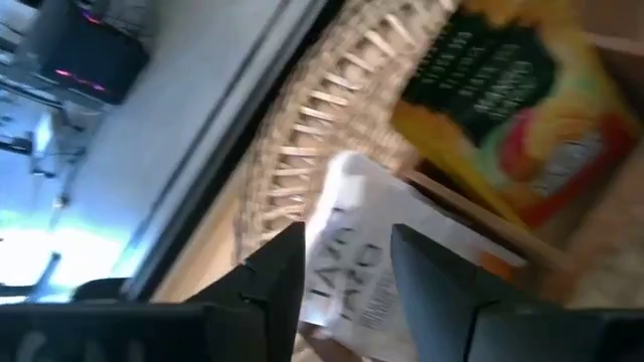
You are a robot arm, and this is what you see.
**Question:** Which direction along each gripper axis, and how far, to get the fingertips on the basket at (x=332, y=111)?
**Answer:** 0.5 cm to the left / 2.4 cm up / 14.9 cm forward.

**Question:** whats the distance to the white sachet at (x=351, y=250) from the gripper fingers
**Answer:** 1.9 cm.

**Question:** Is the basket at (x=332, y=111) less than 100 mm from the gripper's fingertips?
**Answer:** No.

